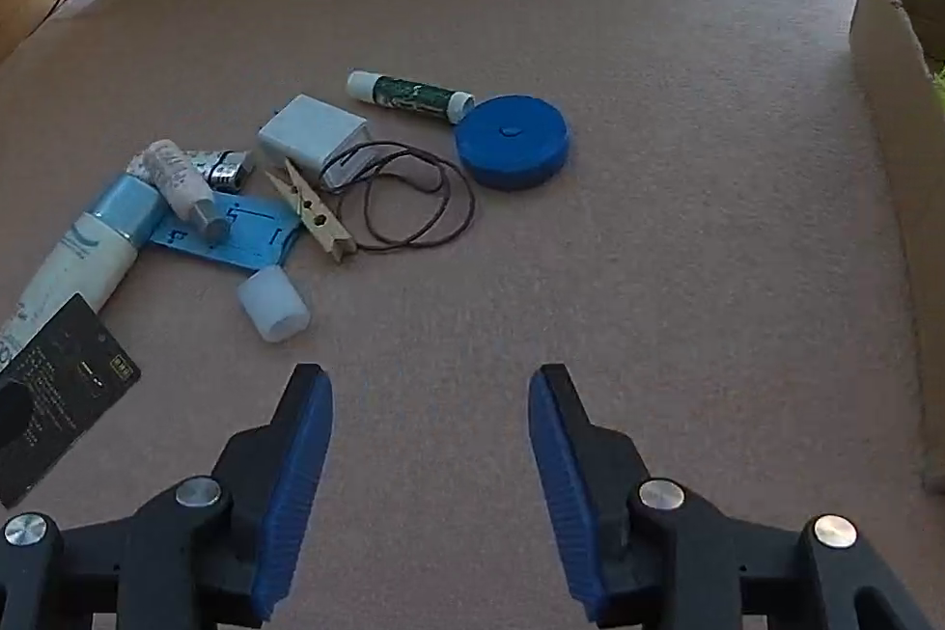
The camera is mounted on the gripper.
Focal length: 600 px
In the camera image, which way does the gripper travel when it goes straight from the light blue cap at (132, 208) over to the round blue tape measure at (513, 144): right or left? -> right
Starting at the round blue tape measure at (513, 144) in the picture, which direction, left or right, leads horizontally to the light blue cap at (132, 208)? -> left
